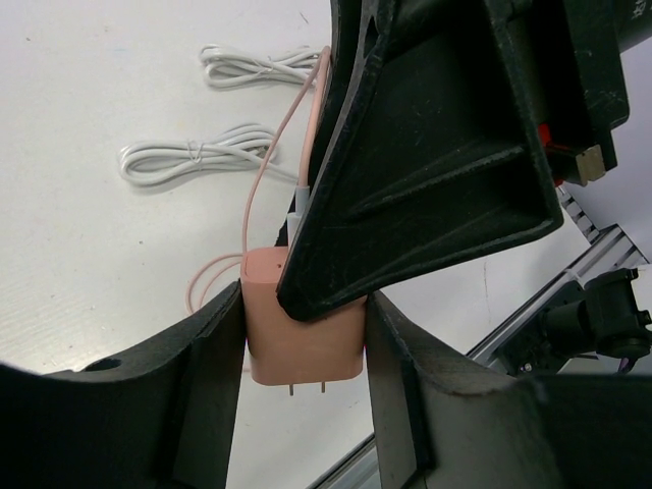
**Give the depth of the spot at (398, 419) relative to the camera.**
From the lens, the spot at (398, 419) is about 3.1in away.

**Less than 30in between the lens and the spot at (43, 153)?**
Yep.

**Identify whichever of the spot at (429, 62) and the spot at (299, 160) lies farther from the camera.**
For the spot at (429, 62) versus the spot at (299, 160), the deeper object is the spot at (299, 160).

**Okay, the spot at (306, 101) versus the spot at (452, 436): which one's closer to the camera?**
Of the spot at (306, 101) and the spot at (452, 436), the shallower in depth is the spot at (452, 436).

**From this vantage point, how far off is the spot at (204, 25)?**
The estimated depth of the spot at (204, 25) from the camera is 20.9in.

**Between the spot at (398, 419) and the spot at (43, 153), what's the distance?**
The straight-line distance between the spot at (398, 419) and the spot at (43, 153) is 17.7in.

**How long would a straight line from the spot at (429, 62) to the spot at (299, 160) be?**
Taking depth into account, the spot at (429, 62) and the spot at (299, 160) are 16.2in apart.

